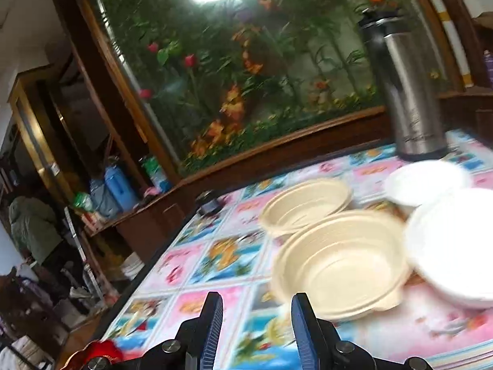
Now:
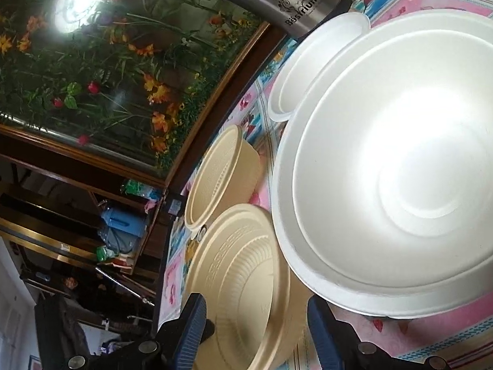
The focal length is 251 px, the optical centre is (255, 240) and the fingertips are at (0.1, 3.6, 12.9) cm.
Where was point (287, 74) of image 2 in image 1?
[395, 175]
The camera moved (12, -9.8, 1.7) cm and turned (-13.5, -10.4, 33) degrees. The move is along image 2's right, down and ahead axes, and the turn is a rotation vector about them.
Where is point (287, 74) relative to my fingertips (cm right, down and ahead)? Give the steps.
Match in image 1: (395, 175)
Lens distortion: too large to triangulate
Depth: about 21.5 cm
Right of the camera: about 3.3 cm
Down from the camera: about -17.1 cm
Offset = (right, down, depth) - fingertips = (3.3, -17.1, 21.5) - (0.1, 3.6, 12.9) = (3.2, -20.7, 8.6) cm
Between the fingers? no
